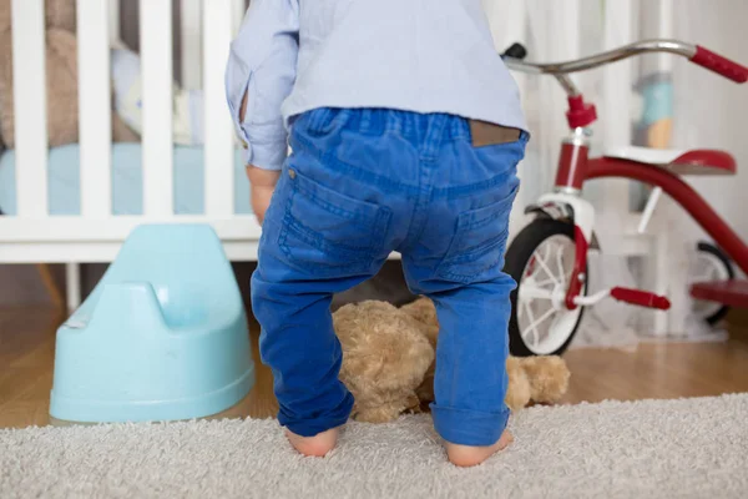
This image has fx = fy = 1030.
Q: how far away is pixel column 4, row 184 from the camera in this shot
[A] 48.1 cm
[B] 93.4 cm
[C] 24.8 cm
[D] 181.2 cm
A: [D]
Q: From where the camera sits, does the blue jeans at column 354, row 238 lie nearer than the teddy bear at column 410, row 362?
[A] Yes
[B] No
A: [A]
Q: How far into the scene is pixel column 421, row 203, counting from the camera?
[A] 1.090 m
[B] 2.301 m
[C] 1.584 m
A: [A]
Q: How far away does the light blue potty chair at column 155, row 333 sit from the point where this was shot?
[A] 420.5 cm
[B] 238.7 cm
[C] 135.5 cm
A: [C]
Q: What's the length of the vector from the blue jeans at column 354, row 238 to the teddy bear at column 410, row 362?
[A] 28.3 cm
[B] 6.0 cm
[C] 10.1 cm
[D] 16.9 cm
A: [A]
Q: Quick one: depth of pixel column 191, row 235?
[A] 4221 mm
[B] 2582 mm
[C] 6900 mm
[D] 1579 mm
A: [D]
